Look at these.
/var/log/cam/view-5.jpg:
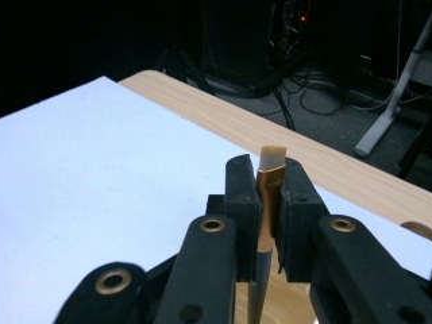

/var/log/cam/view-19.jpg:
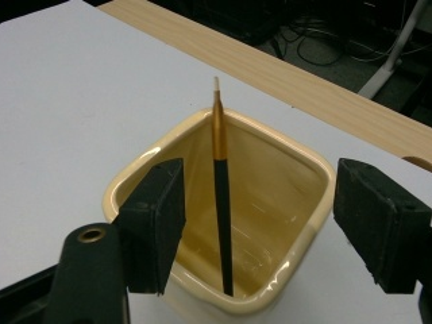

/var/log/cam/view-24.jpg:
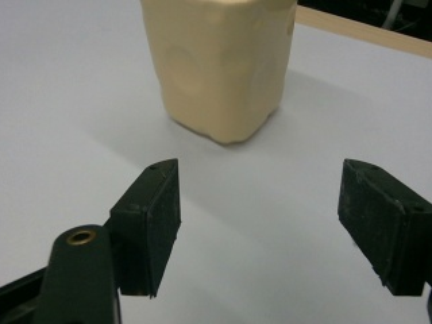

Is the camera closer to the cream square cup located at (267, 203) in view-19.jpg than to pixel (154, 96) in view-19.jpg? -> Yes
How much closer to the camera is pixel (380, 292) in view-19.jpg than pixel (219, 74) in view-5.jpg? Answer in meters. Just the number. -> 1.50
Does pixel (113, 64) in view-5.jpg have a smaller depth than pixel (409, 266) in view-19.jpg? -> No
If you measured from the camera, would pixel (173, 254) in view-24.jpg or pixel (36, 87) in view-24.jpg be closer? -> pixel (173, 254) in view-24.jpg
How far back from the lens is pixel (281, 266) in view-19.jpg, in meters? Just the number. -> 0.10
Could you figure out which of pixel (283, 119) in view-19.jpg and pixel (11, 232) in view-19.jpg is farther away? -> pixel (283, 119) in view-19.jpg
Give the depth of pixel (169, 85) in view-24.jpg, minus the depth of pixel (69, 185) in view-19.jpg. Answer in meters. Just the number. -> -0.04
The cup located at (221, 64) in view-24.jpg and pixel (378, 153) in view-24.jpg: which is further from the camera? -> pixel (378, 153) in view-24.jpg
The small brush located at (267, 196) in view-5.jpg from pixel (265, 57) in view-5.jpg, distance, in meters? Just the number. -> 1.56
